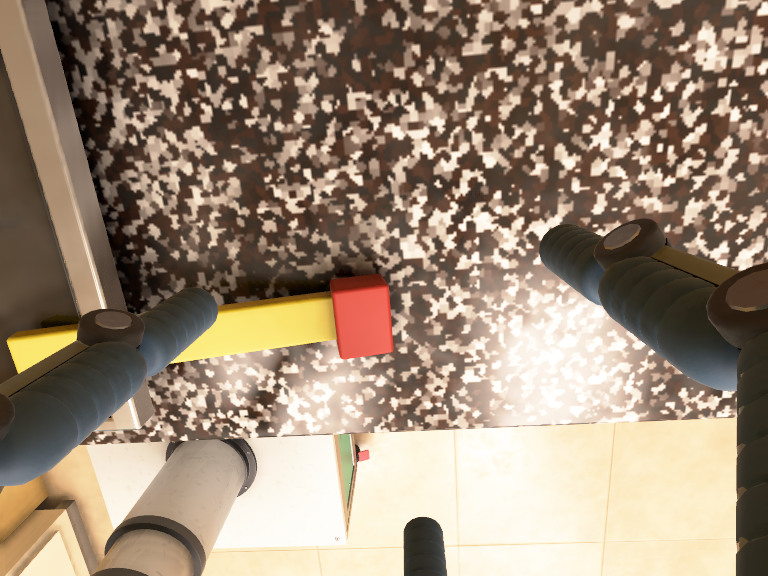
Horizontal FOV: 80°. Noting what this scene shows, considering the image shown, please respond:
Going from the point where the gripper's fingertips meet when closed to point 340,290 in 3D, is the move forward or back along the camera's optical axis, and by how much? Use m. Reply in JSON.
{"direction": "forward", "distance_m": 0.048}

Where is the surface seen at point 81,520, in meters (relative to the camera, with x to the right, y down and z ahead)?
(-0.973, 0.748, 1.467)

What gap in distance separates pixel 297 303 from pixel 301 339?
19 mm

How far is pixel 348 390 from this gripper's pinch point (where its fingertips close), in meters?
0.101

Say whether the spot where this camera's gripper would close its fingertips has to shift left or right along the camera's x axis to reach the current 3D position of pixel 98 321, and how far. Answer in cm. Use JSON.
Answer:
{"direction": "left", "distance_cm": 7.5}

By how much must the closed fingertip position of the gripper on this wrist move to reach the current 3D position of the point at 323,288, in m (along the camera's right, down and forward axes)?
(-0.035, -0.030, 0.076)

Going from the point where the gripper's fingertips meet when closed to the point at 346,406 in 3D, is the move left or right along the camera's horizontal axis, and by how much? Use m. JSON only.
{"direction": "left", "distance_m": 0.024}

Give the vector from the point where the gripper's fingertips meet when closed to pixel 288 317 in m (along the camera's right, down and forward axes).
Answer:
(-0.050, -0.016, 0.059)

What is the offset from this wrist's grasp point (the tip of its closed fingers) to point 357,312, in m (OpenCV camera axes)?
(-0.015, -0.019, 0.052)

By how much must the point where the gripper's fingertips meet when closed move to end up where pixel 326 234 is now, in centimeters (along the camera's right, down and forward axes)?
(-3.2, -5.7, 6.7)

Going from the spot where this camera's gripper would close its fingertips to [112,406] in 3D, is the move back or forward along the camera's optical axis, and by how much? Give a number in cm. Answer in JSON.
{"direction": "back", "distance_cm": 6.2}

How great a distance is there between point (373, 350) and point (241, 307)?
6.7 cm

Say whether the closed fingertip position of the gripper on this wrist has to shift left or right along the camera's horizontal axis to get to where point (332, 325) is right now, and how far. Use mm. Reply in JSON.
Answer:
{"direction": "left", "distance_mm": 29}

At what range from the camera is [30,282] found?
0.211 m

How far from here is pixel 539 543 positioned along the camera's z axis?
1425 millimetres

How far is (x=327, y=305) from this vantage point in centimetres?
22.5

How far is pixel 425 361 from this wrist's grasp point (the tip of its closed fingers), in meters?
0.089

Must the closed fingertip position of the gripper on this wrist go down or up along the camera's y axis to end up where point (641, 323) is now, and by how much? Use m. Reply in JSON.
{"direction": "up", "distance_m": 0.024}

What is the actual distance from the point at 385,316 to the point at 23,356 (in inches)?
6.50

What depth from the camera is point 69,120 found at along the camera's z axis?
196mm
